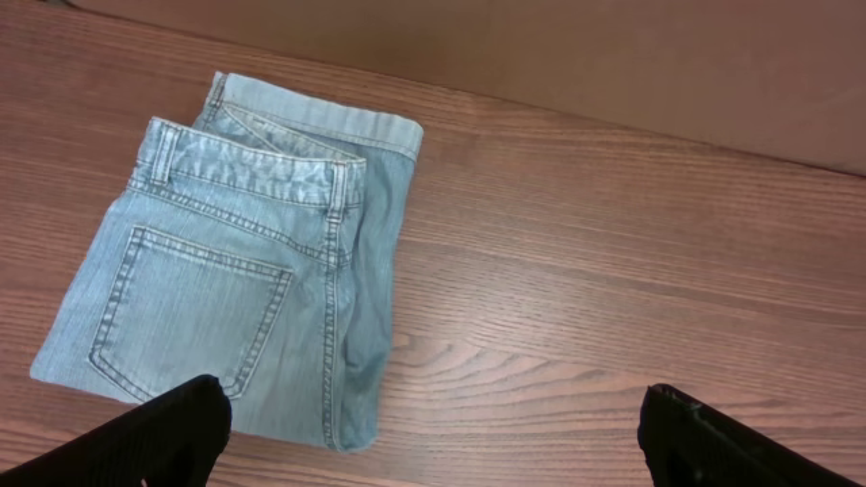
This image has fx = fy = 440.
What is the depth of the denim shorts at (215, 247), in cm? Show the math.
Real size ≈ 24.4 cm
Opposite edges: (102, 218), (392, 292)
Apparent size = √((392 − 102)² + (292 − 218)²) = 299 px
Depth = focal length × real size ÷ apparent size = 440 × 24.4 ÷ 299 = 35.9 cm
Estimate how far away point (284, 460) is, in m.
0.369
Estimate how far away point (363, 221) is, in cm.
39.2
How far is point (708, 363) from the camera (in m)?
0.427
